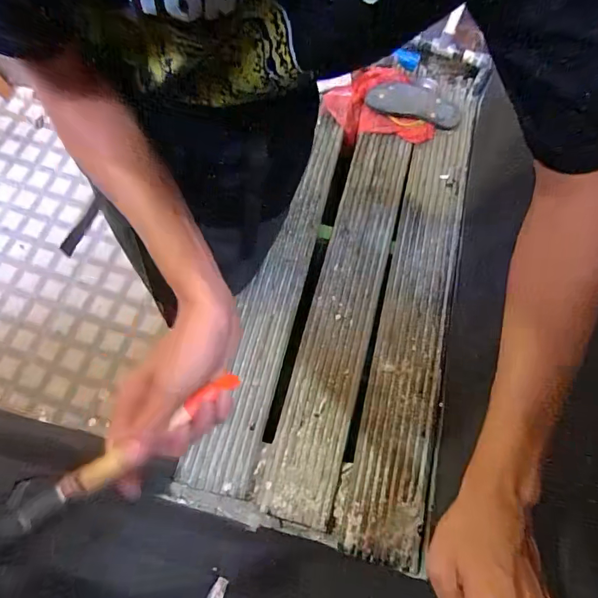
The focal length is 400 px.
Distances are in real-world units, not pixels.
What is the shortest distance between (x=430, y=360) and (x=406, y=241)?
280mm

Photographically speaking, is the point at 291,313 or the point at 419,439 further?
the point at 291,313

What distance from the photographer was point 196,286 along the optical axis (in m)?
0.324

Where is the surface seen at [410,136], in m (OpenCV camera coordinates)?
(0.283, -0.412, 1.003)

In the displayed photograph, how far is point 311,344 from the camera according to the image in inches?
32.95

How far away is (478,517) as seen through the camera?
0.951 ft

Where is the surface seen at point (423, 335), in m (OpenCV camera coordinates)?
(0.256, 0.076, 0.815)

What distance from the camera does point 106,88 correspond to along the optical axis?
0.359 meters

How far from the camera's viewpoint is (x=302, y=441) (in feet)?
2.526

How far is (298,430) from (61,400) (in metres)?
0.930

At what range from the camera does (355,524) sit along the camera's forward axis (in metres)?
0.709

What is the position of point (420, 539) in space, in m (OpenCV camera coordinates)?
(0.210, 0.416, 0.684)

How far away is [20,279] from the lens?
143.1 centimetres

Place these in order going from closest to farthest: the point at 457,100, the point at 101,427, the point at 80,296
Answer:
the point at 457,100, the point at 101,427, the point at 80,296

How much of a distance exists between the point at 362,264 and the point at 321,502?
1.619ft

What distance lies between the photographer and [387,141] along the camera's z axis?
1.004m

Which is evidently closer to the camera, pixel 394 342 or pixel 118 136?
pixel 118 136

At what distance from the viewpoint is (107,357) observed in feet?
4.387

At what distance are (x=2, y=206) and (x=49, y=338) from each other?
2.064 ft

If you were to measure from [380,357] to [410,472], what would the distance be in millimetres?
220

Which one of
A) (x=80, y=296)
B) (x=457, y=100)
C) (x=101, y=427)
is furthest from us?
(x=80, y=296)

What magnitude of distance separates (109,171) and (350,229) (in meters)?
0.630

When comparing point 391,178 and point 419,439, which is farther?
point 391,178
